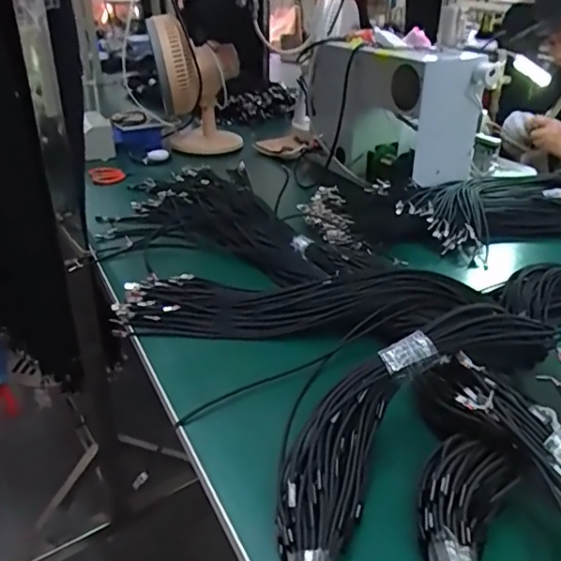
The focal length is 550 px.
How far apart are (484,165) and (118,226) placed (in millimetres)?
798

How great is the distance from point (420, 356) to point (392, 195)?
0.592 metres

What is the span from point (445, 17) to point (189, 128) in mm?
712

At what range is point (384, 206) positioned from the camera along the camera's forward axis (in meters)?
1.030

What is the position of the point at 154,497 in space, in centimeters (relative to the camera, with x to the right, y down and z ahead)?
(-29.0, 49.9, 125.4)

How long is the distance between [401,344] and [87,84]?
2.153 metres

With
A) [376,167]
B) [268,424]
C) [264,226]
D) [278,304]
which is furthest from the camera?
[376,167]

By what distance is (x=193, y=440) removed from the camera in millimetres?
575

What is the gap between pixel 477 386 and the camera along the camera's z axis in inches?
19.80

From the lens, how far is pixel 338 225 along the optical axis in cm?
97.6

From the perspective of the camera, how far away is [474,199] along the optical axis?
3.380 feet

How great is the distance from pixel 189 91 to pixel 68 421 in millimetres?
998

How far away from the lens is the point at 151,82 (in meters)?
2.098

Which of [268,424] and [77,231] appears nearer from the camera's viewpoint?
[268,424]

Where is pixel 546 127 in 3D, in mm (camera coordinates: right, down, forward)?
(629, -363, 1292)

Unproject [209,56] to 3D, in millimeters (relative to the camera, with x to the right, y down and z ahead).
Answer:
(-171, -541, 1320)

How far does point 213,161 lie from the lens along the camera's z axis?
143.3 cm

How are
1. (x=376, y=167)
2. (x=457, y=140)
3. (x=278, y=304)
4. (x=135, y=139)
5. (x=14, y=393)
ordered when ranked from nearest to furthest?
(x=278, y=304)
(x=457, y=140)
(x=376, y=167)
(x=135, y=139)
(x=14, y=393)

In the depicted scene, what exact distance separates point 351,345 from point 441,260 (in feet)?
1.106

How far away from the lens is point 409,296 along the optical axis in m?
0.697

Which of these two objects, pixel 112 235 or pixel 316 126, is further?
pixel 316 126

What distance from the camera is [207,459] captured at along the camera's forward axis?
571 mm

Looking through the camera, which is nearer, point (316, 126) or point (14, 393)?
point (316, 126)
